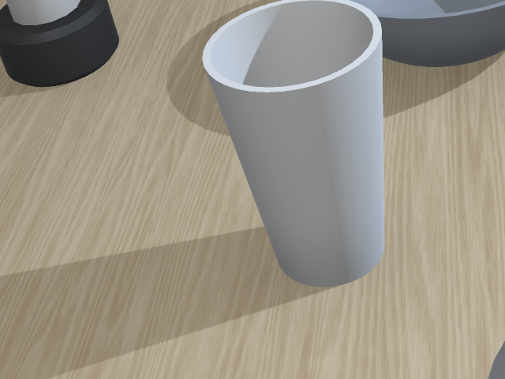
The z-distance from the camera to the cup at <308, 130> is 33.6 centimeters.
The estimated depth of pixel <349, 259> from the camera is 38.5 centimeters.
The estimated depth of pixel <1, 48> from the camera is 55.9 centimeters.
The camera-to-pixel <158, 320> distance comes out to 39.7 centimeters.
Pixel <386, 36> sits 46.4 centimeters from the camera.
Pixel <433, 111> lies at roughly 47.5 centimeters from the camera.
